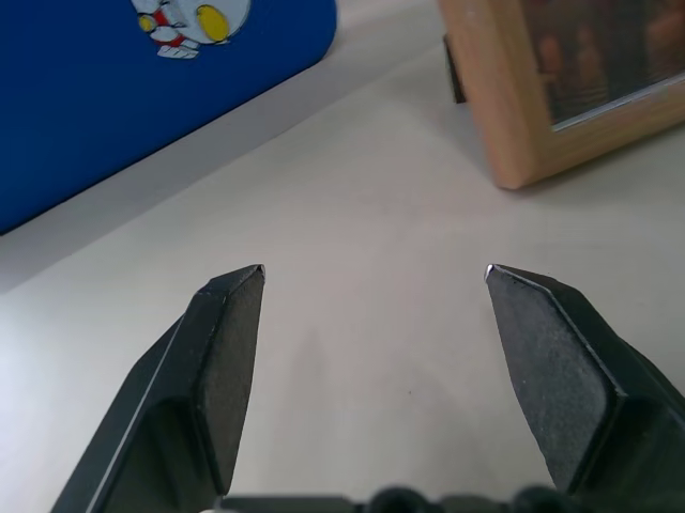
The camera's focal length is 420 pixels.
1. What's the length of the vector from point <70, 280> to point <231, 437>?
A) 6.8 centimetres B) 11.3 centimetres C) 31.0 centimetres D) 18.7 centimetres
D
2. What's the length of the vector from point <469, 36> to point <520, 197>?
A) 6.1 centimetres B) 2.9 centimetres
A
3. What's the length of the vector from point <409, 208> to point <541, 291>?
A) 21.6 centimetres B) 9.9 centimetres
B
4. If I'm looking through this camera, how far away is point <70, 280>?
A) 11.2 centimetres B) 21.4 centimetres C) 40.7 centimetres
B
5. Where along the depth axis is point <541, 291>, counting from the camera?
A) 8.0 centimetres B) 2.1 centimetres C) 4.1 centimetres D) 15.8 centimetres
A
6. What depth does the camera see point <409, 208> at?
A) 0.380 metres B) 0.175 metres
B
